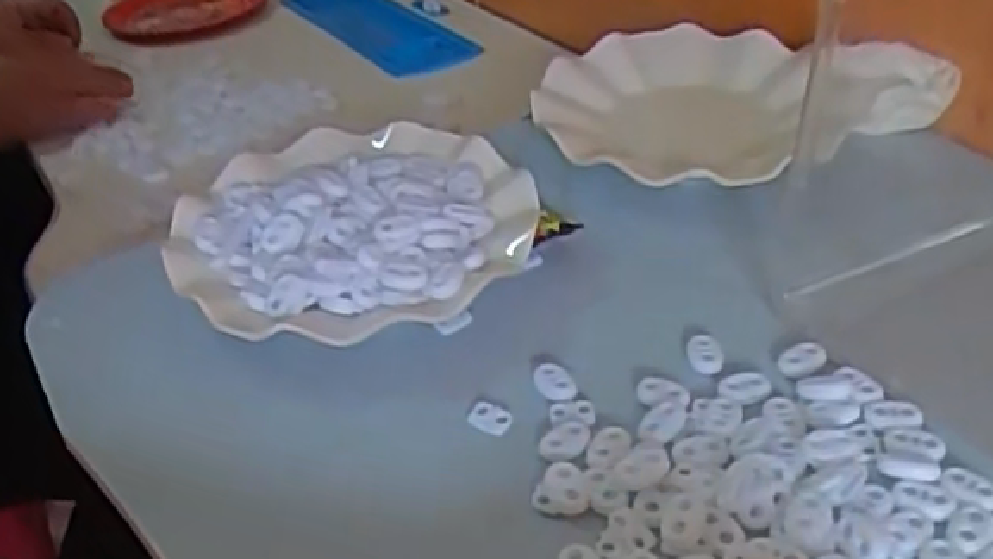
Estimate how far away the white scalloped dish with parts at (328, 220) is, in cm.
52.5
